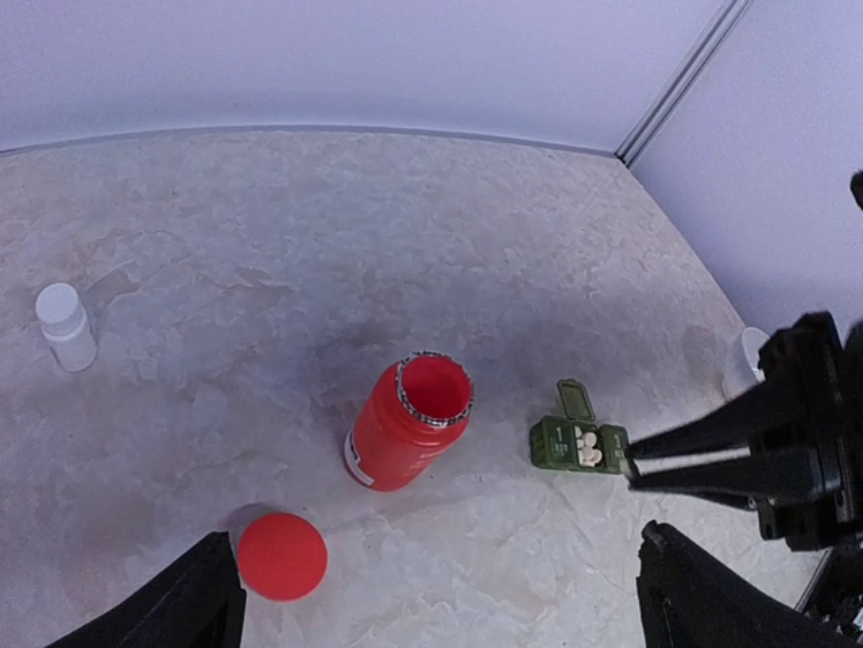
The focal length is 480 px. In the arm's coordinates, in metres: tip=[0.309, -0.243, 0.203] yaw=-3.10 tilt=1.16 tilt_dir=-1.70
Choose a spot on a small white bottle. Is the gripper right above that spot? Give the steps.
Small white bottle: pixel (64, 323)
Where the gripper would land: (313, 609)
Gap right in the image: about -0.177 m
Gap up in the image: about 0.120 m
Image right, in the arm's axes = (cos(yaw), sin(yaw)) = (cos(-3.10), sin(-3.10)) = (-0.999, -0.042)
Image up, in the arm's axes = (-sin(yaw), cos(yaw)) = (0.042, -0.999)
Move = gap right * image right + gap up * image up = -0.177 * (-0.999, -0.042) + 0.120 * (0.042, -0.999) = (0.182, -0.112) m
Target = tip + move = (0.309, -0.243) + (0.182, -0.112) = (0.491, -0.355) m
Length of the move = sqrt(0.182^2 + (-0.112)^2) = 0.214 m
Lined up (within 0.02 m)? 0.214 >= 0.02, so no
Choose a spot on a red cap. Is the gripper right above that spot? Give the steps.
Red cap: pixel (283, 550)
Where the gripper would land: (313, 609)
Gap right in the image: about -0.022 m
Gap up in the image: about 0.031 m
Image right, in the arm's axes = (cos(yaw), sin(yaw)) = (cos(-3.10), sin(-3.10)) = (-0.999, -0.042)
Image up, in the arm's axes = (-sin(yaw), cos(yaw)) = (0.042, -0.999)
Move = gap right * image right + gap up * image up = -0.022 * (-0.999, -0.042) + 0.031 * (0.042, -0.999) = (0.023, -0.030) m
Target = tip + move = (0.309, -0.243) + (0.023, -0.030) = (0.332, -0.273) m
Length of the move = sqrt(0.023^2 + (-0.030)^2) = 0.038 m
Lined up (within 0.02 m)? 0.038 >= 0.02, so no
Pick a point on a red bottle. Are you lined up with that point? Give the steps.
Red bottle: pixel (414, 415)
Where the gripper would land: (313, 609)
Gap right in the image: about 0.026 m
Gap up in the image: about 0.086 m
Image right, in the arm's axes = (cos(yaw), sin(yaw)) = (cos(-3.10), sin(-3.10)) = (-0.999, -0.042)
Image up, in the arm's axes = (-sin(yaw), cos(yaw)) = (0.042, -0.999)
Move = gap right * image right + gap up * image up = 0.026 * (-0.999, -0.042) + 0.086 * (0.042, -0.999) = (-0.022, -0.087) m
Target = tip + move = (0.309, -0.243) + (-0.022, -0.087) = (0.287, -0.330) m
Length of the move = sqrt((-0.022)^2 + (-0.087)^2) = 0.090 m
Lined up (within 0.02 m)? 0.090 >= 0.02, so no
